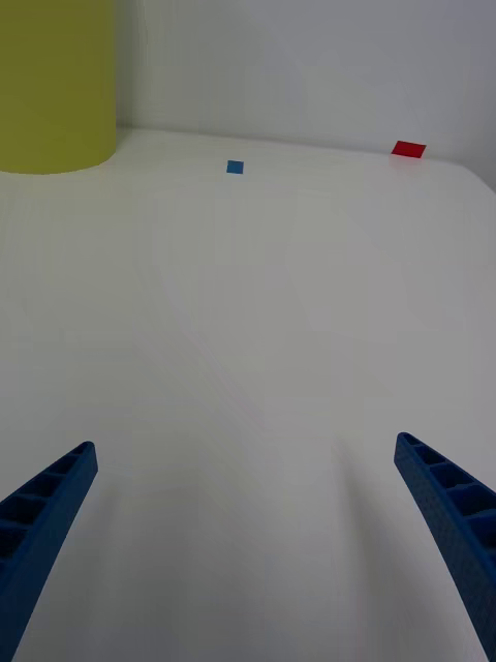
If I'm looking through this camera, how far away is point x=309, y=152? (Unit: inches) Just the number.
21.3
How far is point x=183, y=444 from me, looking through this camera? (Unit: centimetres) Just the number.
20.4
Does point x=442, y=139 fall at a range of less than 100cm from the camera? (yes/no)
Yes.
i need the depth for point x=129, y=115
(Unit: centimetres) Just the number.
53.1
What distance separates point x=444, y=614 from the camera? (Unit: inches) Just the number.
6.3
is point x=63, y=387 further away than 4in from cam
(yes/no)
Yes.
